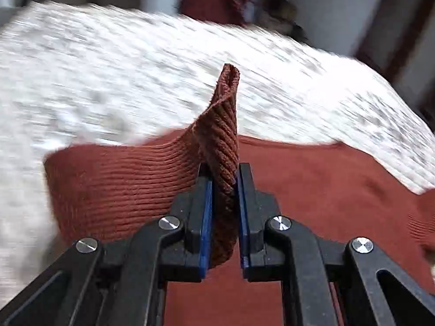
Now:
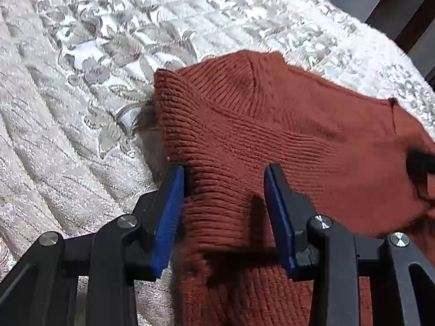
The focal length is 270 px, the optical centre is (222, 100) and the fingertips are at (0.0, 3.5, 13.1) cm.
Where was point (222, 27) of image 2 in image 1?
[163, 106]
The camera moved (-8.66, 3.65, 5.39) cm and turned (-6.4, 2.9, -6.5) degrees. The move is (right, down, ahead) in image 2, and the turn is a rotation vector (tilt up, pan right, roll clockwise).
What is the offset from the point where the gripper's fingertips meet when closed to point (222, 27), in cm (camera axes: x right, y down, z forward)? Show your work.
Match in image 1: (163, 106)
Lens distortion: small
Corrected for the turn = (163, 106) rotated by (6.4, -2.9, 6.5) degrees = (150, 68)
Disparity in x = 150 - 222 = -72 px
Pixels from centre = 150 - 222 = -72 px
Depth = (focal length · move right - pixels from centre · move ahead) / disparity = (270 · (-8.66) - (-72) · 5.39) / (-72) = (-2338.2 - (-388.08)) / (-72) = -1950.12 / (-72) = 27.1 cm
Right of the camera ≈ 0.0 cm
Down from the camera ≈ -7.5 cm
Offset = (right, down, depth) - fingertips = (0.0, -7.5, 27.1) - (0.0, 3.5, 13.1) = (0.0, -11.0, 14.0) cm
Between the fingers? no
